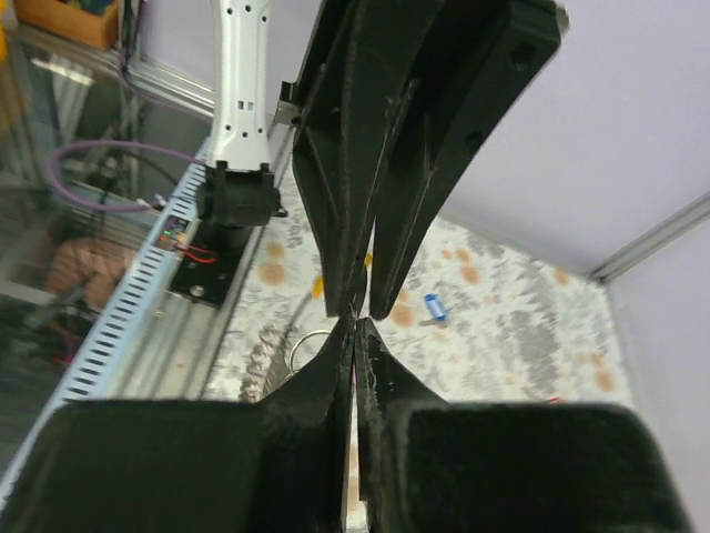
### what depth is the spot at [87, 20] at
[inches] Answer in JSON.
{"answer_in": 25.6}

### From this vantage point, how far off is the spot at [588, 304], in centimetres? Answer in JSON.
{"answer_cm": 86.5}

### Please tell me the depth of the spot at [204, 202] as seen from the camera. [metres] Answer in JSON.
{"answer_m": 0.477}

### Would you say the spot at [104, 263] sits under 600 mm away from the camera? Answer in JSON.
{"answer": true}

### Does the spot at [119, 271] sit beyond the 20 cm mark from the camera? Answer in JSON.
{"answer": true}

